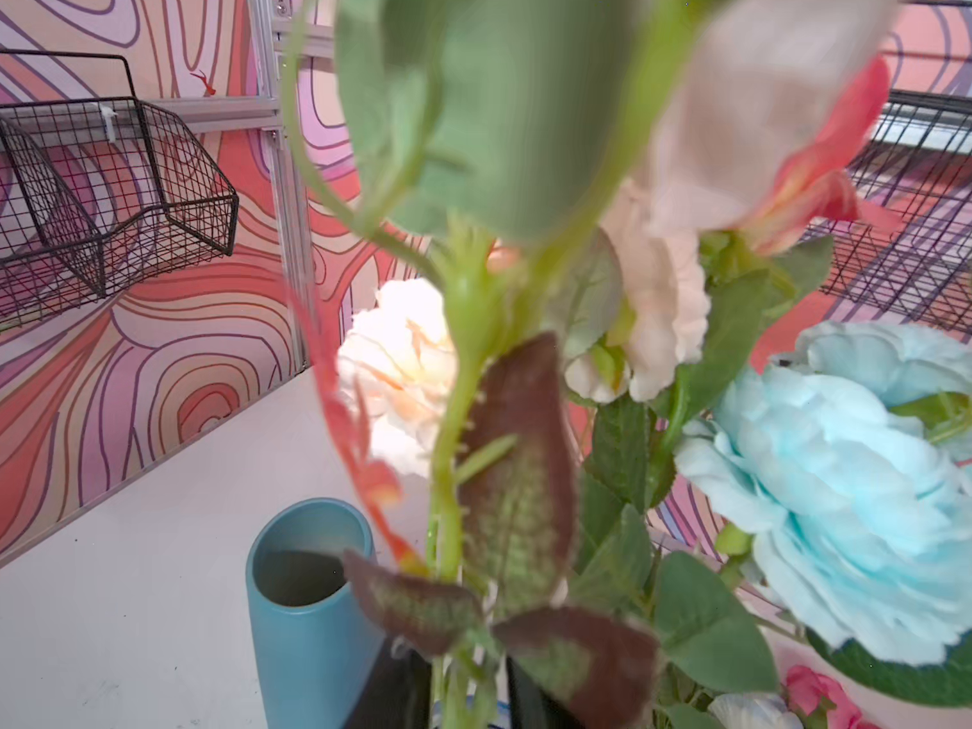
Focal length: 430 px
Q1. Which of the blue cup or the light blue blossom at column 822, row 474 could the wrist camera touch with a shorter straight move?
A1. the light blue blossom

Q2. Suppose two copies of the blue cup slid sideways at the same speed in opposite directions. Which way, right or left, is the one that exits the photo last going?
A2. right

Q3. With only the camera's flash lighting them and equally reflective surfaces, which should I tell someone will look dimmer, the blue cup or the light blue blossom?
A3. the blue cup

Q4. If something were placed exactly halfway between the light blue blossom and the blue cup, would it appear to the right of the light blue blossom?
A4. no

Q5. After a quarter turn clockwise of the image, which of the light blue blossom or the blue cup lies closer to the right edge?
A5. the light blue blossom

